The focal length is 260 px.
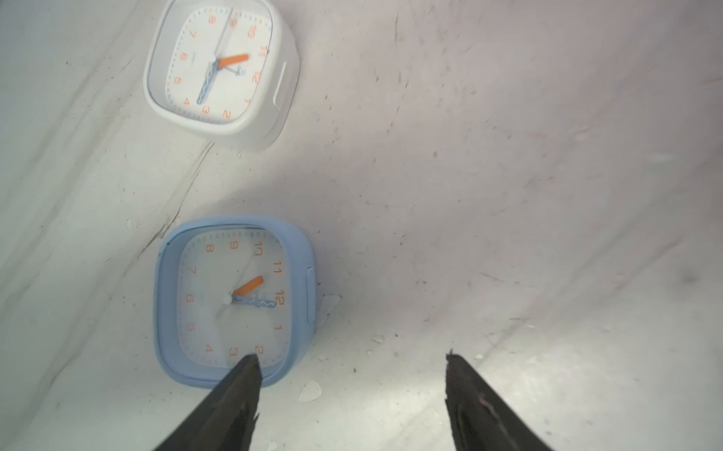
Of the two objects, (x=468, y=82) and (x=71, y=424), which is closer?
(x=468, y=82)

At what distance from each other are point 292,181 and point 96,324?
0.220m

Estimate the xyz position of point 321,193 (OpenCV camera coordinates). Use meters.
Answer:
(-0.028, -0.021, 0.184)

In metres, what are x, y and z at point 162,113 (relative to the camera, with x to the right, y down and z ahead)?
(-0.130, -0.068, 0.167)

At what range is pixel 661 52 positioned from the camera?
14.2 centimetres

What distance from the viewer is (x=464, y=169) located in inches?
6.37

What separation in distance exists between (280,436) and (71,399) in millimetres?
211

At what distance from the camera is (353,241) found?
0.175 metres

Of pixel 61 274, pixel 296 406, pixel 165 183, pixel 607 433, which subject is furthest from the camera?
pixel 61 274

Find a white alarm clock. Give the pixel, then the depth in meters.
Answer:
(220,64), 0.173 meters

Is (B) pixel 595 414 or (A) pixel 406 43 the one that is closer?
(B) pixel 595 414

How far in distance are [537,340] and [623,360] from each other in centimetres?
3.8

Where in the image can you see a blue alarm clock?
(234, 302)

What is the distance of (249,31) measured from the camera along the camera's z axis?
17.4cm

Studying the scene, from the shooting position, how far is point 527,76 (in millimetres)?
157

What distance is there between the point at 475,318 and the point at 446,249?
4.0 cm

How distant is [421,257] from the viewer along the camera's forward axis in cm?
16.3

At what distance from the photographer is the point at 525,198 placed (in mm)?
152

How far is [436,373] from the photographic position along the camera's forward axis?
0.156 m
